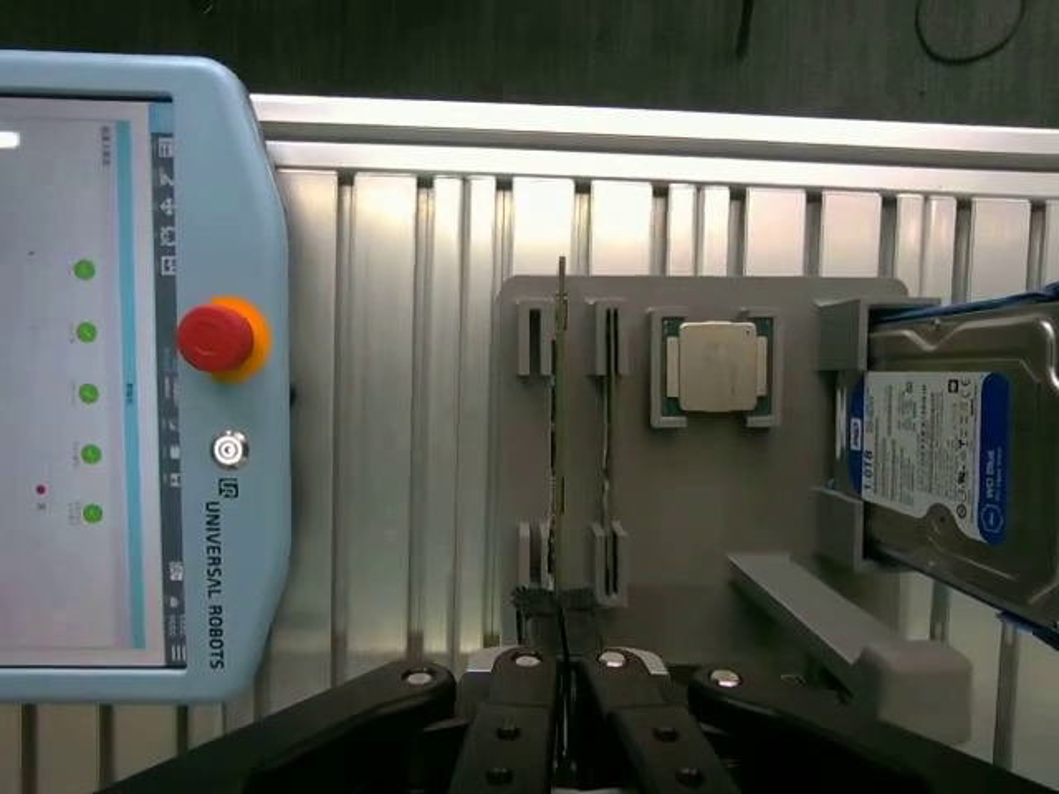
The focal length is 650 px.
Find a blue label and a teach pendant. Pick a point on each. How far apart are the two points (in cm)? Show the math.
Blue label: at (993, 457), depth ≈ 22.0 cm
Teach pendant: at (134, 381), depth ≈ 29.4 cm
Difference across the image ≈ 33.9 cm
Depth difference = 29.4 - 22.0 = 7.4 cm
Distance = √(difference across the image² + depth difference²) = √(33.9² + 7.4²) = 34.7 cm
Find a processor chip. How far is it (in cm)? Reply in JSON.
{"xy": [715, 366], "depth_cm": 31.5}
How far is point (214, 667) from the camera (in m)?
0.303
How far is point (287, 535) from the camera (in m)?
0.303
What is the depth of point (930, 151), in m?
0.336
